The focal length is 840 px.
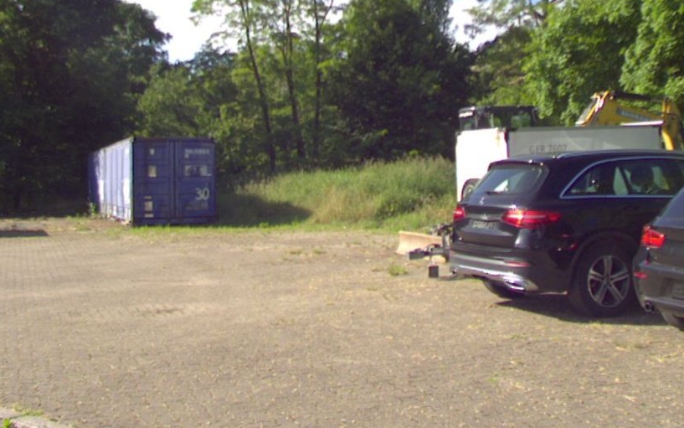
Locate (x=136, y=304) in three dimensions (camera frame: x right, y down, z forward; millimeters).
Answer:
(-2467, 1051, 9934)

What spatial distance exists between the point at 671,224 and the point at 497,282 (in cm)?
300

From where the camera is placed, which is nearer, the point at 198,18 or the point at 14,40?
the point at 14,40

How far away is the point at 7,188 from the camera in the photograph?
143 feet

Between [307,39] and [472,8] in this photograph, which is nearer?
[472,8]

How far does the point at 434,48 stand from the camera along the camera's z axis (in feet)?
132

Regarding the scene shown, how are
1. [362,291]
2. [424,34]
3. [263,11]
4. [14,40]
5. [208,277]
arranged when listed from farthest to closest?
[424,34]
[263,11]
[14,40]
[208,277]
[362,291]

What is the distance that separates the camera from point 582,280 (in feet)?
26.5

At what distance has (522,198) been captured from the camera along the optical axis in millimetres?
8376

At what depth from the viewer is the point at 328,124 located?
36.4m

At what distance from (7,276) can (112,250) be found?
4.04 metres

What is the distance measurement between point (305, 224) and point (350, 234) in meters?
3.33

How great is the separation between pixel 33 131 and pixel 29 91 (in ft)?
32.7

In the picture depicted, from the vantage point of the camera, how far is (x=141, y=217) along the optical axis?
78.7 feet

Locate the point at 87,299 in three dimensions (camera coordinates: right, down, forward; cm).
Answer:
(-314, 102, 1021)

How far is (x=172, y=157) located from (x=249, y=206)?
2.92m

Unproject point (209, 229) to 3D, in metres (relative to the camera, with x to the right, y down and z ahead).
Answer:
(-3.47, 0.41, 21.72)

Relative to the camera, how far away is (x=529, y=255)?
26.4 ft

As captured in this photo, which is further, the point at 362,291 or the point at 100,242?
the point at 100,242

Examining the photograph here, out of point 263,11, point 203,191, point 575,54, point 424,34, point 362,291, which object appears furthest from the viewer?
point 424,34

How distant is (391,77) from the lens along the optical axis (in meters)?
38.6

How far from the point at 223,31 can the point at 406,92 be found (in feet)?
30.8

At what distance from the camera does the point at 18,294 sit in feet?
35.4
